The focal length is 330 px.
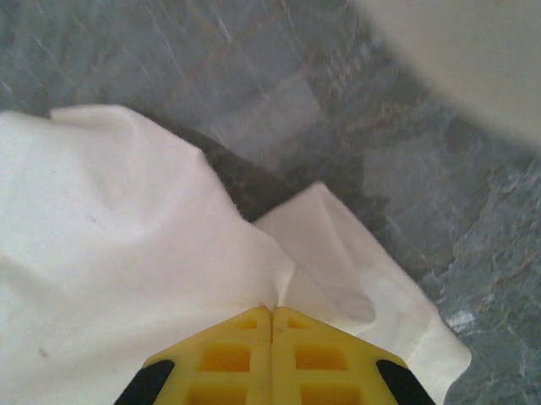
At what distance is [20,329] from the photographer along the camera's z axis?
163 millimetres

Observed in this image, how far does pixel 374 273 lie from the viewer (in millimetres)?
137

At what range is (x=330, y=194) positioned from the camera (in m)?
0.14

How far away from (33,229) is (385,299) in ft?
0.54

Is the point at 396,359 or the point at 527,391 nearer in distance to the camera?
the point at 396,359

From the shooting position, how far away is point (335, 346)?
70 mm

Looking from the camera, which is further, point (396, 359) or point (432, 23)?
point (432, 23)

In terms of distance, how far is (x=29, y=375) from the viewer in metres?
0.16

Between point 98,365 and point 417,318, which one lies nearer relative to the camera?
point 417,318

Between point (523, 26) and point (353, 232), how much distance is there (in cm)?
9.6

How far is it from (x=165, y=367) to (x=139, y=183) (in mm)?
97

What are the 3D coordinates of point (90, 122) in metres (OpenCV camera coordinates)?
(-0.083, -0.035, 0.148)

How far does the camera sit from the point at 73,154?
0.473 feet

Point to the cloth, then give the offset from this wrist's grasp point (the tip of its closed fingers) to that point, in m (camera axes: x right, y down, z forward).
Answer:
(128, 254), offset (-0.066, -0.011, 0.055)

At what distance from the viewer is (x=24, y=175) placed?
0.15m

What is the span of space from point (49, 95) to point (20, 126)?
0.063ft

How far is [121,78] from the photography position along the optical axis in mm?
145

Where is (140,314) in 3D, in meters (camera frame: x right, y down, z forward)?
(-0.061, 0.052, 0.149)
